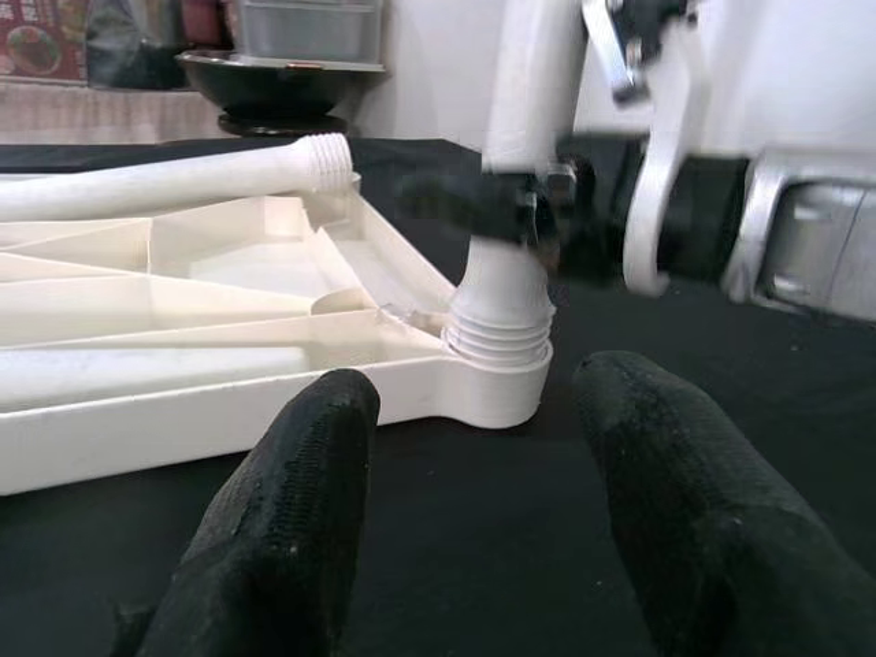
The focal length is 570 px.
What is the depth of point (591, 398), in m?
0.09
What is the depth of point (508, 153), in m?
0.24
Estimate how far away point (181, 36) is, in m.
1.14
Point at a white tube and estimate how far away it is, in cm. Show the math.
Pixel: (315, 163)
Opposite edges: (172, 162), (177, 204)
Size in pixels = sqrt((177 - 172)^2 + (204 - 162)^2) = 42 px
Physical size: about 3.3 cm
Depth = focal length * physical size / size in pixels = 570 * 3.3 / 42 = 44.8 cm
